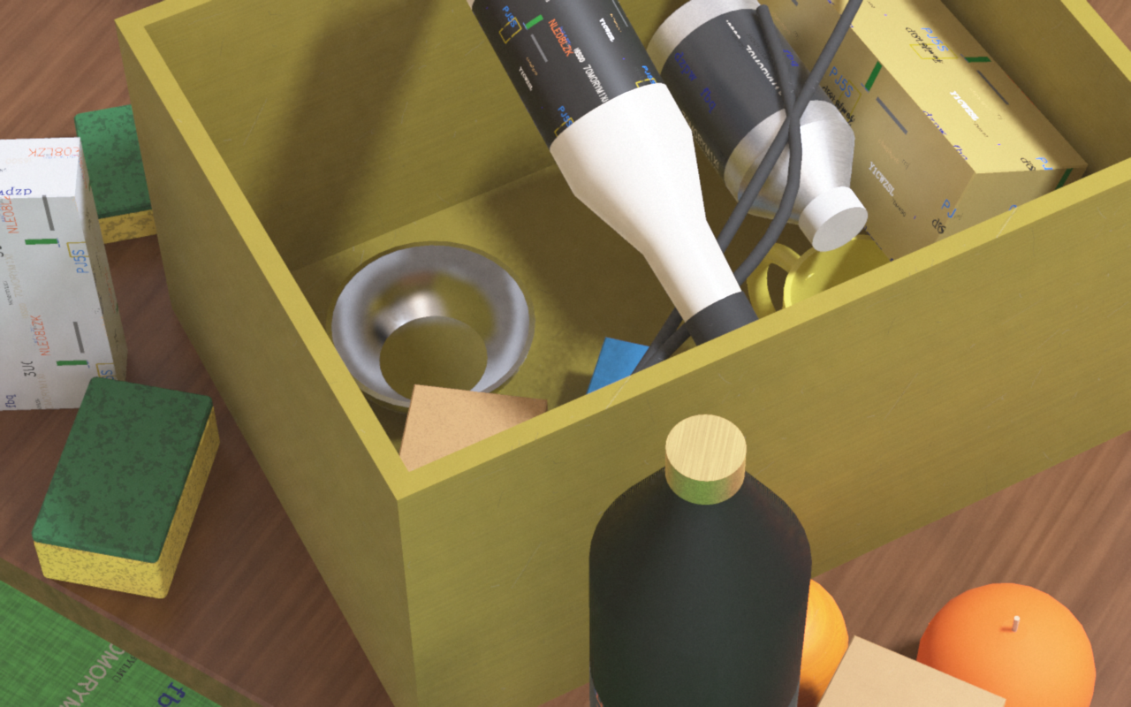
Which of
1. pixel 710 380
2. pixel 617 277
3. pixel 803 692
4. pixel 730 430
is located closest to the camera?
pixel 730 430

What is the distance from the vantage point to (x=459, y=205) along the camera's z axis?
1541 mm

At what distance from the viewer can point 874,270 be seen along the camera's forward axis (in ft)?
4.061

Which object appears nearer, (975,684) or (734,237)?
(975,684)

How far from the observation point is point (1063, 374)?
137.3 centimetres

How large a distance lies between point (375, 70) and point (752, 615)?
0.433m

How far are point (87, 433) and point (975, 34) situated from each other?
47.9cm

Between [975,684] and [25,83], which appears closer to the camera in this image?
[975,684]

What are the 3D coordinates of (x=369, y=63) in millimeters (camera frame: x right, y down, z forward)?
(-96, -143, 1422)

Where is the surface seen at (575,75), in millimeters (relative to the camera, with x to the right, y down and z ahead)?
(4, -123, 1275)

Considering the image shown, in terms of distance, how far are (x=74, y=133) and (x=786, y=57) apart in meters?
0.426

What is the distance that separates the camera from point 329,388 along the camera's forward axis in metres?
1.208

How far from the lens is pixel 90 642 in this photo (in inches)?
96.84

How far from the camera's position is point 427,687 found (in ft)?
4.259

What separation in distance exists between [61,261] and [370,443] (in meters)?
0.256

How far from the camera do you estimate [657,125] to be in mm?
1274

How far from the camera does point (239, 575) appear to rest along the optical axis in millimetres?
1409
